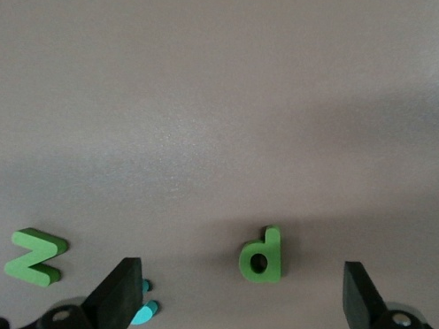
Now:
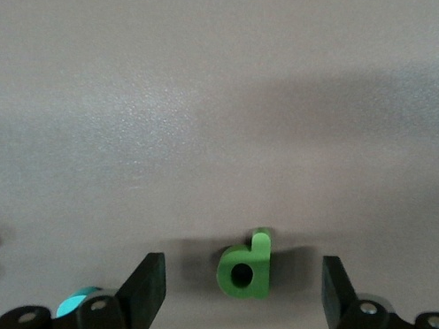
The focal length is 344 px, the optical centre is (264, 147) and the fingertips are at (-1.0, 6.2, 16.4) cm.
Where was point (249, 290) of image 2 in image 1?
[265, 275]
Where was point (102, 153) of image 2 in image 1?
[146, 172]
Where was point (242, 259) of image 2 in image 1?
[258, 250]
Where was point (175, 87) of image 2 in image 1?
[200, 118]
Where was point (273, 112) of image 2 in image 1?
[277, 133]
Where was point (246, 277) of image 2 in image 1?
[262, 264]
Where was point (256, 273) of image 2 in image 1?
[269, 261]
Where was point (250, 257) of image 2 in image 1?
[264, 248]
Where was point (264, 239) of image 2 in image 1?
[275, 233]
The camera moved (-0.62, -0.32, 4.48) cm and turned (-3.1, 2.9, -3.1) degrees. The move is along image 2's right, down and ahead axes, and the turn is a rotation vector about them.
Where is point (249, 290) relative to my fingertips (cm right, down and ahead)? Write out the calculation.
Match in image 1: (265, 275)
Lens distortion: small
Without the rotation = (265, 275) rotated by (3.1, -2.9, 3.1) degrees = (241, 254)
Parallax in y = 254 − 290 = -36 px
Pixels from centre = 254 − 147 = 107 px
Depth = (focal length × move down − pixels from centre × move ahead) / parallax = (344 × (-0.32) − 107 × 4.48) / (-36) = (-110.08 − 479.36) / (-36) = -589.44 / (-36) = 16.4 cm
Right of the camera = (x − centre x) × depth / focal length = (249 − 264) × 16.4 / 344 = -0.7 cm
Down from the camera = (y − centre y) × depth / focal length = (290 − 147) × 16.4 / 344 = 6.8 cm
Offset = (right, down, depth) − fingertips = (-0.7, 6.8, 16.4) − (-1.0, 6.2, 16.4) = (0.3, 0.6, 0.0) cm
Between the fingers? yes
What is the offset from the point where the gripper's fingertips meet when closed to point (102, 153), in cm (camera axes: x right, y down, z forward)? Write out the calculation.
Match in image 1: (146, 172)
Lens distortion: small
Without the rotation = (146, 172) rotated by (3.1, -2.9, 3.1) degrees = (126, 147)
Parallax in x = 126 − 102 = 24 px
Pixels from centre = 126 − 264 = -138 px
Depth = (focal length × move right − pixels from centre × move ahead) / parallax = (344 × (-0.62) − (-138) × 4.48) / 24 = (-213.28 − (-618.24)) / 24 = 404.96 / 24 = 16.9 cm
Right of the camera = (x − centre x) × depth / focal length = (102 − 264) × 16.9 / 344 = -8.0 cm
Down from the camera = (y − centre y) × depth / focal length = (153 − 147) × 16.9 / 344 = 0.3 cm
Offset = (right, down, depth) − fingertips = (-8.0, 0.3, 16.9) − (-1.0, 6.2, 16.4) = (-7.0, -5.9, 0.5) cm
Between the fingers? no
